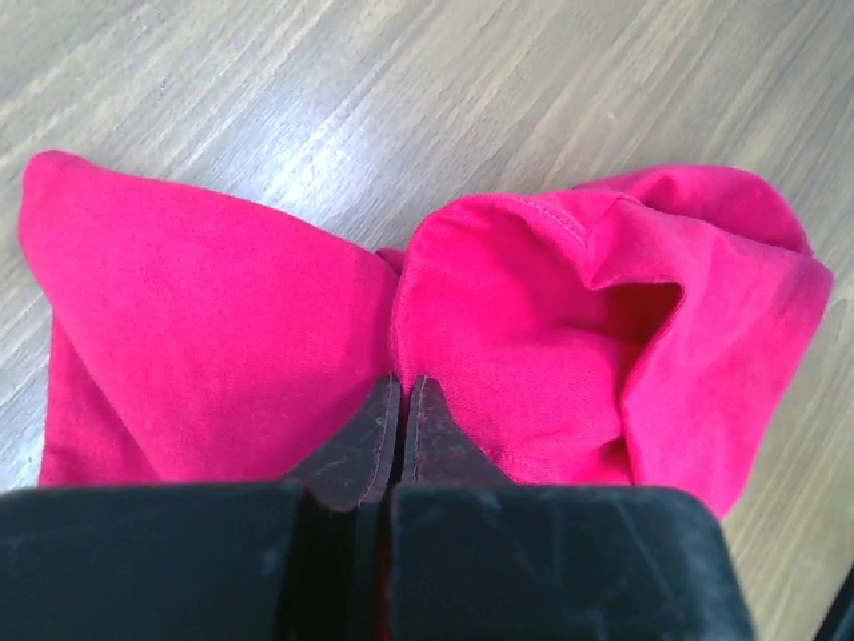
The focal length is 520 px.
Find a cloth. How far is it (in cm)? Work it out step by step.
Location: (611, 330)
Endpoints: (55, 312), (807, 344)
Span in the image = sqrt((807 - 55)**2 + (344 - 312)**2) = 753 px
True span ~ 25.9 cm
Distance = focal length * true span / span in the image = 520 * 25.9 / 753 = 17.9 cm
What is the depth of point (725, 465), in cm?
19.2
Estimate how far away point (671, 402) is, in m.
0.177
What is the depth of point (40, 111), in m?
0.158
